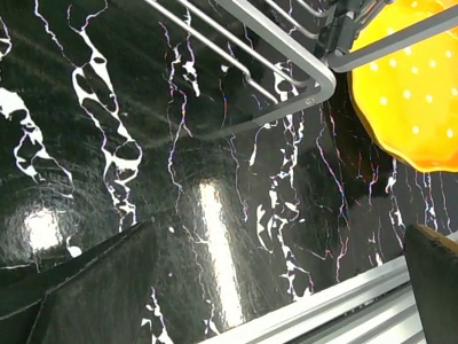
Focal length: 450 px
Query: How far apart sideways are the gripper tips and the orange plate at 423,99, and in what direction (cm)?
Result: right by 14.3
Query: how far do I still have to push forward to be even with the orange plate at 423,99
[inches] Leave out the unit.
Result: 11.3
